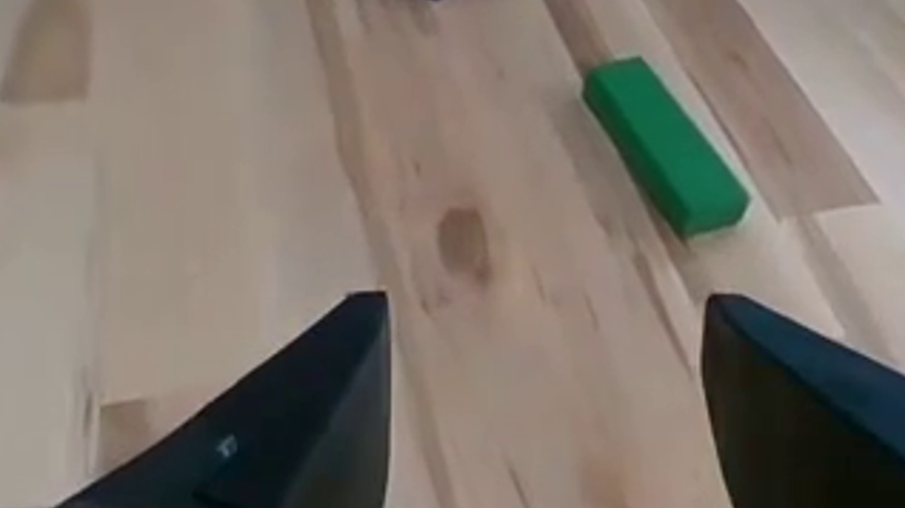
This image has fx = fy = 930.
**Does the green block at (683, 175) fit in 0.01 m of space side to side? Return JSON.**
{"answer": false}

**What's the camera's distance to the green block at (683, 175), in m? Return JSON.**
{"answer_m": 0.312}

